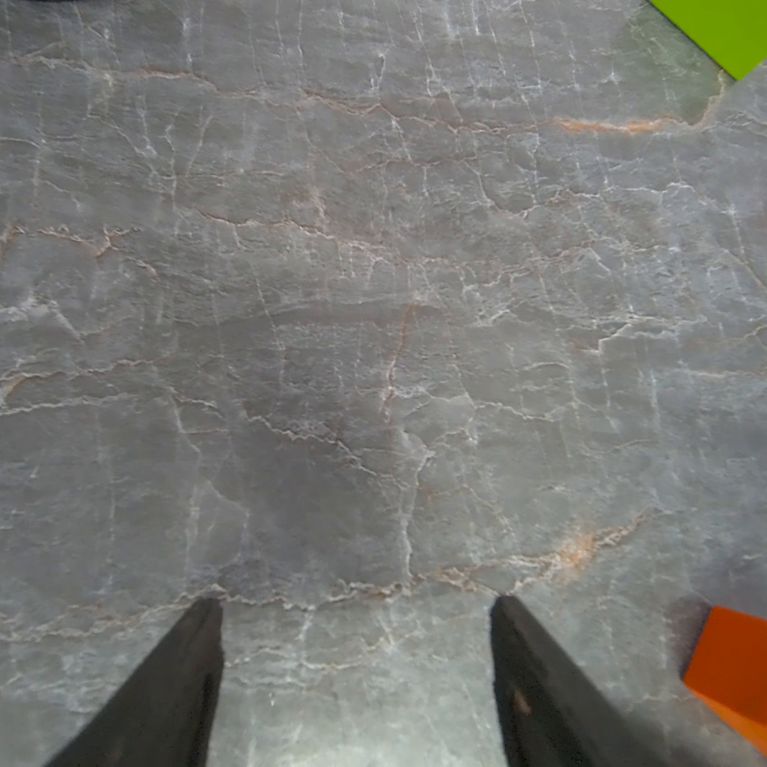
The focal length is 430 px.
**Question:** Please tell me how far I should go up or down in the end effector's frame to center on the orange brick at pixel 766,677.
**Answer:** 45 mm down.

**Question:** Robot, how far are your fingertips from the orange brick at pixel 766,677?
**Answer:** About 134 mm.

